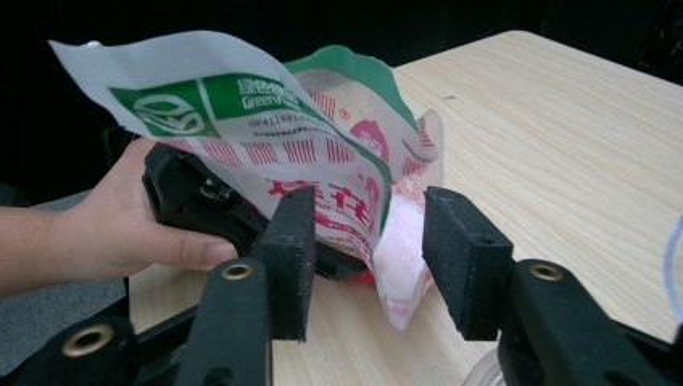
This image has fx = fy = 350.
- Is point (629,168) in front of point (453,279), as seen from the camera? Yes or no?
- No.
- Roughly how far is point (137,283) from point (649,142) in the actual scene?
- About 48.1 centimetres, straight-line.
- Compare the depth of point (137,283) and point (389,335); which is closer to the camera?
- Should be point (389,335).
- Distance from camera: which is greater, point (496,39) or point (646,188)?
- Point (496,39) is deeper.
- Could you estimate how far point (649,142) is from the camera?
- It's roughly 33.5 centimetres from the lens.
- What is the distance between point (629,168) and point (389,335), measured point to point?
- Best guess: 27.0 centimetres.
